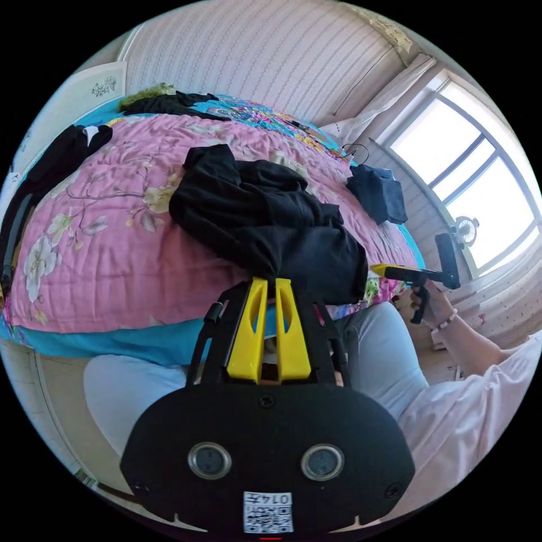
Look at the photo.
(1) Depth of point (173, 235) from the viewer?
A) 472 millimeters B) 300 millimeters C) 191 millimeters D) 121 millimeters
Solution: B
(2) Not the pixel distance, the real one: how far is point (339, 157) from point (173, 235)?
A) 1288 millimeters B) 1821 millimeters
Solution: B
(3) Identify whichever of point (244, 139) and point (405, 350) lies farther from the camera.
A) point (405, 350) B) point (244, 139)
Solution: B
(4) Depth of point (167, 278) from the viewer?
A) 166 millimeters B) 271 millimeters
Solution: B
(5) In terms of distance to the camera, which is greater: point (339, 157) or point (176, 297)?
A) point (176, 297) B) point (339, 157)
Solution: B
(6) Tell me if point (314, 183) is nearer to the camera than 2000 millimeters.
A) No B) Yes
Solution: B
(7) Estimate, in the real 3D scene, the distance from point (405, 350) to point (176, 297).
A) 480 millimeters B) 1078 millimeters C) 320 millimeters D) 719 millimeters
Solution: D
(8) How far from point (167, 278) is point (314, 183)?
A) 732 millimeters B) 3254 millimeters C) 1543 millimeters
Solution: A
